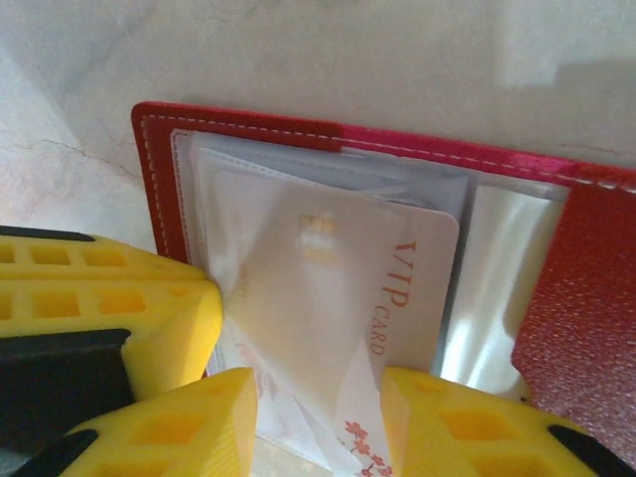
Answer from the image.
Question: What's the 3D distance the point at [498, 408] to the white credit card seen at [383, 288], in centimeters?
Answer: The distance is about 3.0cm.

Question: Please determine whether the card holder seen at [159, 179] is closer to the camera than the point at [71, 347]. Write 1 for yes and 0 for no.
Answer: 0

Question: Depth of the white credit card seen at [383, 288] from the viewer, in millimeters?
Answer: About 82mm.

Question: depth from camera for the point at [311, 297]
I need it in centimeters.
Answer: Close to 9.2cm.

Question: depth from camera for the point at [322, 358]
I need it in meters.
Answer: Its depth is about 0.098m.

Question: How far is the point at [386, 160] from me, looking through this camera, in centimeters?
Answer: 7.7cm, roughly.

